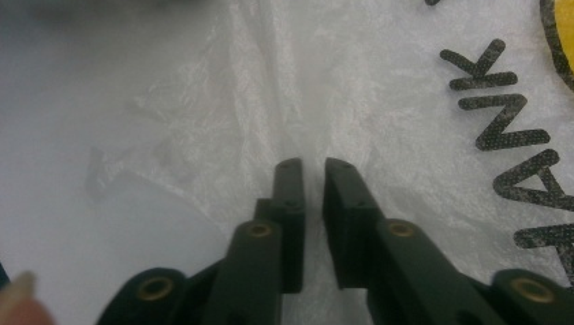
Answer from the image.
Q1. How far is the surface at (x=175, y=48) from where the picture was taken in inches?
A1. Around 5.5 in

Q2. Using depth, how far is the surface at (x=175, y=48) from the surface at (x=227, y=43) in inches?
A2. Around 1.0 in

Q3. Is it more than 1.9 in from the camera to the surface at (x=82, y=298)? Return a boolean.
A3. True

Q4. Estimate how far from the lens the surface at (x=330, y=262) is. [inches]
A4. Around 3.6 in

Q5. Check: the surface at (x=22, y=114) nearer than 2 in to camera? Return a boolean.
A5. False

